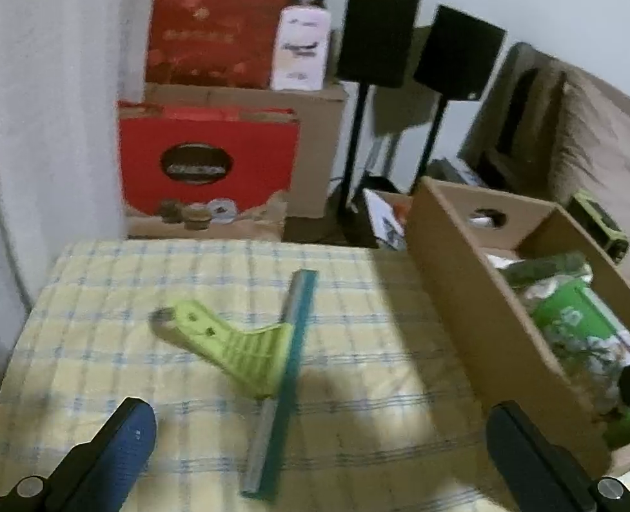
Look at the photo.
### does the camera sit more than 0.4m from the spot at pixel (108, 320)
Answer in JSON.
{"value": false}

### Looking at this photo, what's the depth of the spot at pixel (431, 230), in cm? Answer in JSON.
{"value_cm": 42.2}

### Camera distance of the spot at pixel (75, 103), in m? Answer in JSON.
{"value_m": 0.379}

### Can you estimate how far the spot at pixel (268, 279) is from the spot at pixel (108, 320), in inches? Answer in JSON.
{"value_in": 6.4}

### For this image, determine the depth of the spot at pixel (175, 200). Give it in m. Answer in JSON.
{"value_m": 0.651}

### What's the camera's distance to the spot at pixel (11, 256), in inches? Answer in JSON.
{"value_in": 12.5}

